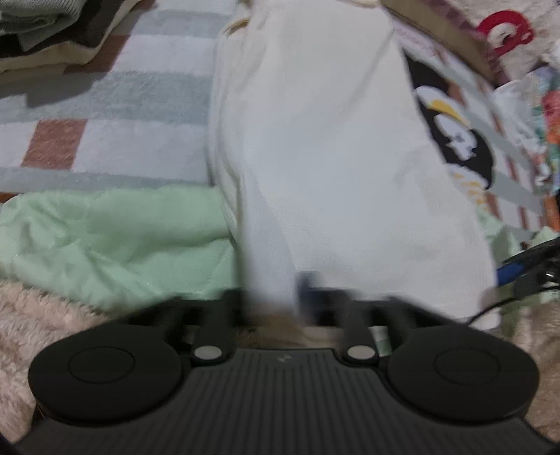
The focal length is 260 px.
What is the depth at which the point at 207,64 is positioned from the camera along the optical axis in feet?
0.797

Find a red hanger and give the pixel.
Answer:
[506,30]

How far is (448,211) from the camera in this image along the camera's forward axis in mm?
210

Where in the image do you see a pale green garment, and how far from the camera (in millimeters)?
(105, 245), 131 millimeters

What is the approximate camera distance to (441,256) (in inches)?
7.55

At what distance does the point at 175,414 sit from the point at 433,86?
21.56 inches

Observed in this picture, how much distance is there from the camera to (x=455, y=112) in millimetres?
396

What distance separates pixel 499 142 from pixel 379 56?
16.63 inches

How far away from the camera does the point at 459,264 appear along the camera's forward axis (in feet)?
0.614

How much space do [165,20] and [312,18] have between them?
20.6 centimetres

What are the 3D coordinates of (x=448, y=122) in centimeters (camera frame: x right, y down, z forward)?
(28.7, -16.5, 37.1)

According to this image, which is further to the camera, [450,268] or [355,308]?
[450,268]

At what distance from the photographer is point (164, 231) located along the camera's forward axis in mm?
144

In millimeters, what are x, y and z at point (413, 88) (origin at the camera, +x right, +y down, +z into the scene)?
(214, -212, 358)

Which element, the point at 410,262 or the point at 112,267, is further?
the point at 410,262

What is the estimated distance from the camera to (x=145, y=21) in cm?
23.5

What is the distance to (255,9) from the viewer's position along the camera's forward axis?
269 mm

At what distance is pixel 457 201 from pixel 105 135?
34.0 centimetres

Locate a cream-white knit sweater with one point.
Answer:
[316, 157]

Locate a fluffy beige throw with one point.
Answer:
[35, 315]

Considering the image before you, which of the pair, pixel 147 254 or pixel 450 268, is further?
pixel 450 268

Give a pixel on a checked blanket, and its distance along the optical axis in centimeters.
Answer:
(105, 105), 19.6 centimeters
